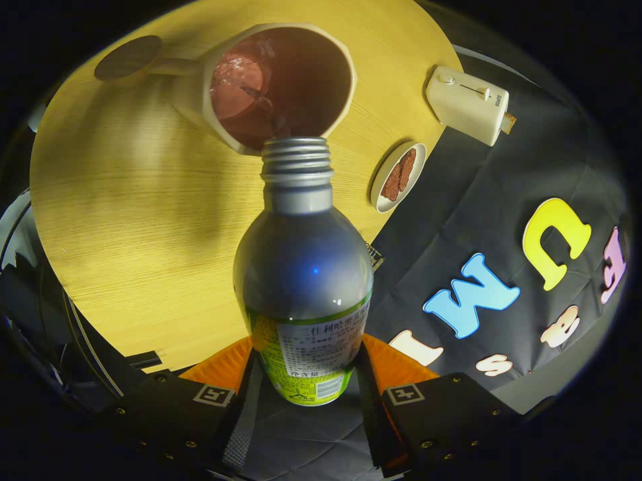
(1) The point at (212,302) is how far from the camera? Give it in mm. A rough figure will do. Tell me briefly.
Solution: Depth: 314 millimeters.
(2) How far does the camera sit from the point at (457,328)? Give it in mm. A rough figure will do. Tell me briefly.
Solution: About 692 millimeters.
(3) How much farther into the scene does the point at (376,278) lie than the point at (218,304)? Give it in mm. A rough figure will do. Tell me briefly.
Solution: About 526 millimeters.
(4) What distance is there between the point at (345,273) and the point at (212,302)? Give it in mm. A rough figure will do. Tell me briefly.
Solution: approx 317 millimeters
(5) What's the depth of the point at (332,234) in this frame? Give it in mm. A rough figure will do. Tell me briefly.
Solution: Looks like 81 millimeters.
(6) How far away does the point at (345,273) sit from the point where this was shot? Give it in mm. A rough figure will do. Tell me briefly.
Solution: It's roughly 79 millimeters from the lens.
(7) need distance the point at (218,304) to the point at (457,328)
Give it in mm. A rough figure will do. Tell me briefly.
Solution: Straight line: 860 millimeters.
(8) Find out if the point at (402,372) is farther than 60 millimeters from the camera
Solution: yes
